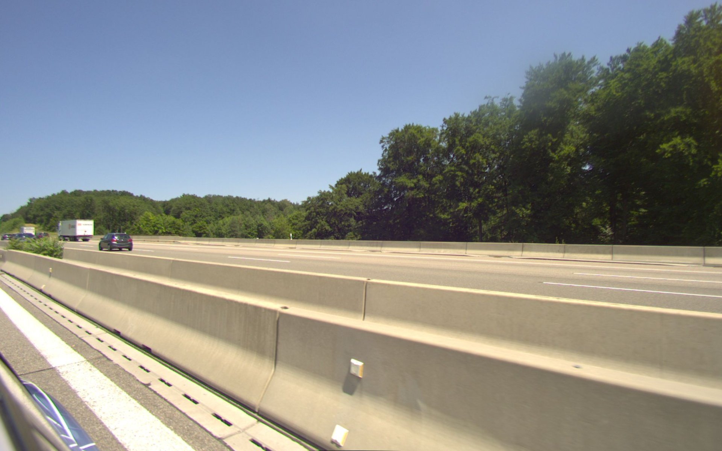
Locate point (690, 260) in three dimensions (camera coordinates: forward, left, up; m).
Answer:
(17.09, -15.27, -1.61)

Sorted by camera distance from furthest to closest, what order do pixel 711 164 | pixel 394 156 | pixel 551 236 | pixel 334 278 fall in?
1. pixel 394 156
2. pixel 551 236
3. pixel 711 164
4. pixel 334 278

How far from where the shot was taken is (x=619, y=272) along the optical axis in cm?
1356

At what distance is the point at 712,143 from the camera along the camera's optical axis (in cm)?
3893

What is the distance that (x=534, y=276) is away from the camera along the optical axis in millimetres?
12433

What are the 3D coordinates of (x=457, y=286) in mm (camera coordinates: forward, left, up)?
(9674, -2636, -1576)

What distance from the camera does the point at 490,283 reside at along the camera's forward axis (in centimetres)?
1055

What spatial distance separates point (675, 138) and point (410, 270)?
3218cm

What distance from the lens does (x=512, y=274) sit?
42.1 ft

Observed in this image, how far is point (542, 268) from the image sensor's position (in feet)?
49.6

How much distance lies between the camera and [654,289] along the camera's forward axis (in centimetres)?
955

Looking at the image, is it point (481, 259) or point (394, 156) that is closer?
point (481, 259)

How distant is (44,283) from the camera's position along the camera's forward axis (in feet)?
30.9

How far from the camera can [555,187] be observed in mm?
41122

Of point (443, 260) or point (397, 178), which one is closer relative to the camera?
point (443, 260)

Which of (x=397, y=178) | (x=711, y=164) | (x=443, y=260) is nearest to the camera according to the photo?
(x=443, y=260)

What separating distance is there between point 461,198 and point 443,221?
14.4 meters

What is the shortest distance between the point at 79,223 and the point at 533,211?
242 ft

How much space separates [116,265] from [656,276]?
670 inches

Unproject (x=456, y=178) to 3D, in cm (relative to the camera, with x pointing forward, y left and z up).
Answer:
(5892, -1586, 702)

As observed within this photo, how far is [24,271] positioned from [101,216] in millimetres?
68329

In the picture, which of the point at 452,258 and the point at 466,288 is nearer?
the point at 466,288

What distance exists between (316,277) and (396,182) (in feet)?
169
